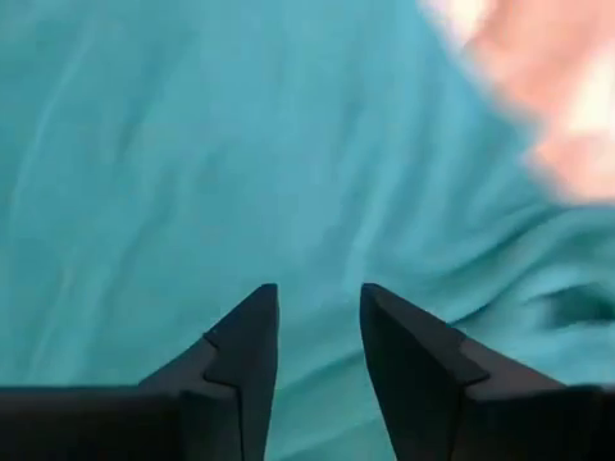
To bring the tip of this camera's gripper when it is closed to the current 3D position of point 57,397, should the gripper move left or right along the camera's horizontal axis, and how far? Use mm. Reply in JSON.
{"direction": "left", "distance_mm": 25}

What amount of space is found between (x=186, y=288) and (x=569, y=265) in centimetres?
25.2

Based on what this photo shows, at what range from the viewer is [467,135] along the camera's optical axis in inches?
11.56

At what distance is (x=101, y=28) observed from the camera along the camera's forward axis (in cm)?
22.3

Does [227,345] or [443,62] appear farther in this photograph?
[443,62]

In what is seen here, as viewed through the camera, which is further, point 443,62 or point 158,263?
point 443,62

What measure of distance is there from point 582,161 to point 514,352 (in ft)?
0.542

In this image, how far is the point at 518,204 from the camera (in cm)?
29.7

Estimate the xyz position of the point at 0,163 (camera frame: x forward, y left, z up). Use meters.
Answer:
(0.193, 0.150, 0.033)

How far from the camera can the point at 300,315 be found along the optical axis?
0.744ft

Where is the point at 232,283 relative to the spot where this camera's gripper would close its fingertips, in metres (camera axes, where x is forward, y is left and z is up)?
(0.109, 0.044, -0.008)

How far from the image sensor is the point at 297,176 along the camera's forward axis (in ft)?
0.801

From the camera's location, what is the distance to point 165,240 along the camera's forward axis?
21.2 cm

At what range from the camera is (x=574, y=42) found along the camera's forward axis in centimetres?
35.2

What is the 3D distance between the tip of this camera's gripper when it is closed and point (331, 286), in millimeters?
127

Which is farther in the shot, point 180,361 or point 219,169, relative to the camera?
point 219,169

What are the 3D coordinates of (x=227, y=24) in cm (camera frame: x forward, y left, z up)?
(24.9, 4.9, 12.4)

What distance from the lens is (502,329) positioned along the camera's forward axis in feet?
0.875

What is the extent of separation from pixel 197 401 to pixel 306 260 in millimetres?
196

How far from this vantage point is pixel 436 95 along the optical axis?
0.292 meters

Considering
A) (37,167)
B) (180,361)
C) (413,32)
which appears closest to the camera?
(180,361)

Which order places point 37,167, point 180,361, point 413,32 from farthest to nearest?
point 413,32, point 37,167, point 180,361

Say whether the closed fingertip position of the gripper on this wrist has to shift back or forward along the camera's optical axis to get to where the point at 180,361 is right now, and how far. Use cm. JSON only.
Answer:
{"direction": "back", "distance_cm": 4.5}

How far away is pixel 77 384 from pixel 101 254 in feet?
0.203

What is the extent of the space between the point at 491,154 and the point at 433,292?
11.3cm

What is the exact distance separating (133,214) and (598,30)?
1.327ft

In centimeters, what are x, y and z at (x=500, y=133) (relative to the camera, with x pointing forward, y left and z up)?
(30.5, -13.8, 6.9)
